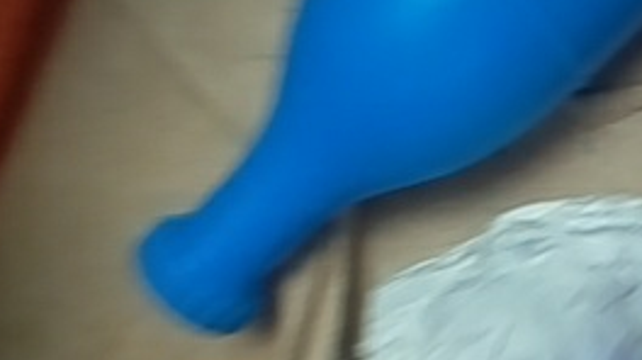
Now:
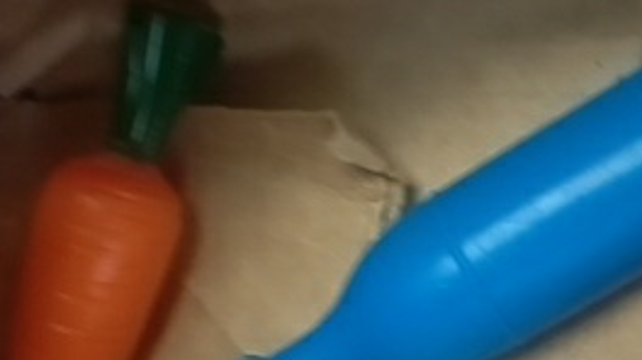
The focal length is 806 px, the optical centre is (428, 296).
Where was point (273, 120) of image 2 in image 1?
out of view
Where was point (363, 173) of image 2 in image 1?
out of view
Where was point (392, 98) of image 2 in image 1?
out of view
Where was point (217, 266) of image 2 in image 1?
out of view
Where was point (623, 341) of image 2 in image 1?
out of view
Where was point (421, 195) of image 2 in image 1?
out of view
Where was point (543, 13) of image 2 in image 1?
out of view
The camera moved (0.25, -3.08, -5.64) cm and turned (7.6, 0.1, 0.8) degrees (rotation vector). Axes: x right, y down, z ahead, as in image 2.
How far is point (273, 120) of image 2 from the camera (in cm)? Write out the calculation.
Match in image 1: out of view, so can't triangulate
Depth ≈ 17.2 cm
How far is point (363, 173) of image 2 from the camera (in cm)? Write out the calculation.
Match in image 1: out of view, so can't triangulate
Depth ≈ 17.0 cm
